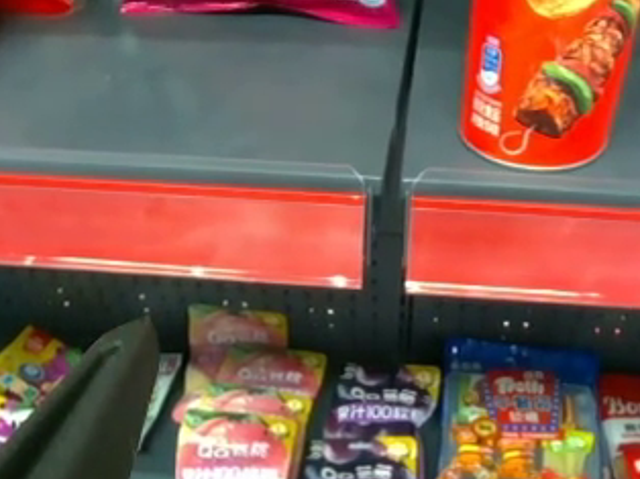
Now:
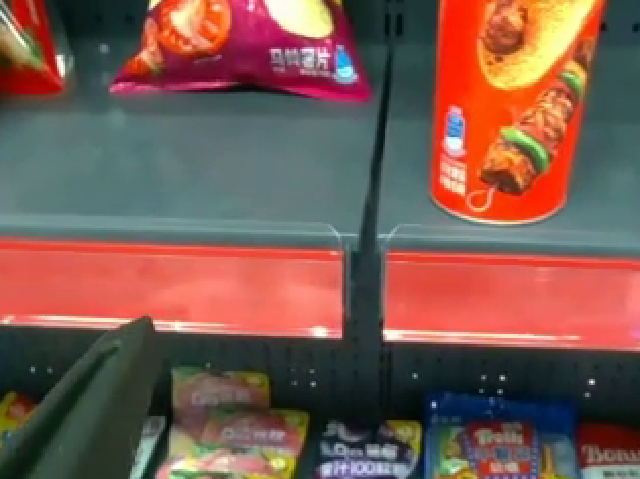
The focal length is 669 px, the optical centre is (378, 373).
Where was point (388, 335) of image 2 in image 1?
[409, 286]
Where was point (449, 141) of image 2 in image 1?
[484, 76]
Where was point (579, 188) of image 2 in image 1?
[622, 131]
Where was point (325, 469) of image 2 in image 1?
[341, 413]
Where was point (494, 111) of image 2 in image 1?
[535, 42]
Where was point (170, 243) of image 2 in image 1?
[181, 182]
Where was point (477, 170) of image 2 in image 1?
[514, 109]
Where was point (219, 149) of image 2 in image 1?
[235, 79]
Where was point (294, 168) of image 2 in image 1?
[315, 101]
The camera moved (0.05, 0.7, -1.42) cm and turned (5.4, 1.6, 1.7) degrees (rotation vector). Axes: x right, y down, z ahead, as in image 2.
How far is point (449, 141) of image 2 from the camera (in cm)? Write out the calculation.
Same point in image 1: (484, 76)
Lens distortion: small
Without the rotation = (484, 76) rotated by (-5.4, -1.6, -1.7) degrees = (454, 147)
Parallax in y = 147 - 141 = 6 px, too small to triangulate
Depth ≈ 29.4 cm
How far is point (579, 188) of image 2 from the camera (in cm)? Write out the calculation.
Same point in image 1: (622, 131)
Lens distortion: small
Without the rotation = (622, 131) rotated by (-5.4, -1.6, -1.7) degrees = (588, 196)
Parallax in x = 588 - 579 = 9 px, too small to triangulate
Depth ≈ 33.5 cm
